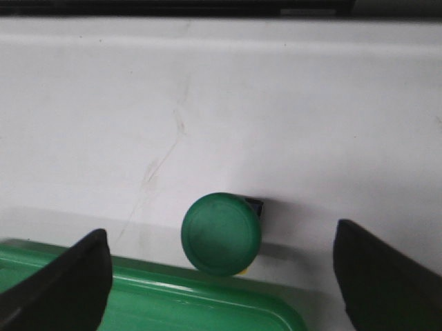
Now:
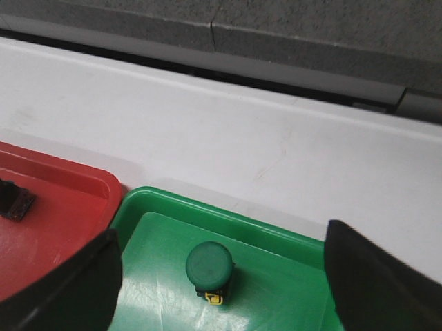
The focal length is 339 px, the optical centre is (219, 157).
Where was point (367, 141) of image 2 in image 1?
[308, 78]
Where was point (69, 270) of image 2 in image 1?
on the gripper
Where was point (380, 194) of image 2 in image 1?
[335, 170]
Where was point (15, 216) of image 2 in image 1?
out of view
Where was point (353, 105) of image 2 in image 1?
[280, 13]
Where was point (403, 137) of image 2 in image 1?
[366, 58]
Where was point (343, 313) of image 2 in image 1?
on the gripper
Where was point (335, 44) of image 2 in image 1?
out of view
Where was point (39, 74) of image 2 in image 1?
out of view
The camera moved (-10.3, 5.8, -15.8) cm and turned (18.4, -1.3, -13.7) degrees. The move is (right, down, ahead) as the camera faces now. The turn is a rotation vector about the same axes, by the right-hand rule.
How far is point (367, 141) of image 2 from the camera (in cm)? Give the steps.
Match in image 1: (308, 78)
Lens distortion: small
Without the rotation = (308, 78) rotated by (-18.4, 1.3, 13.7) degrees = (318, 211)
Parallax in y = 211 - 141 = 70 px
Pixels from centre = 211 - 157 = 54 px
Depth = (focal length * move down - pixels from centre * move ahead) / parallax = (339 * 5.8 - 54 * (-15.8)) / 70 = (1966.2 - (-853.2)) / 70 = 2819.4 / 70 = 40.3 cm
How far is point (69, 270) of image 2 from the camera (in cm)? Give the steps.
Match in image 1: it moves with the camera, so can't triangulate
Estimated depth ≈ 8.6 cm
